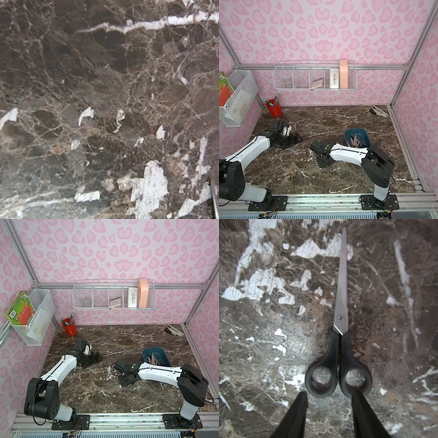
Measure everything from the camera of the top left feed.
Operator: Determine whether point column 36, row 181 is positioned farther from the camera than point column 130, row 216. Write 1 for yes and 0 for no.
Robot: 0
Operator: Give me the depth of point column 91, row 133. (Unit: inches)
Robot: approximately 7.1 inches
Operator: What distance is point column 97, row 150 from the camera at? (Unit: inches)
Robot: approximately 7.2 inches
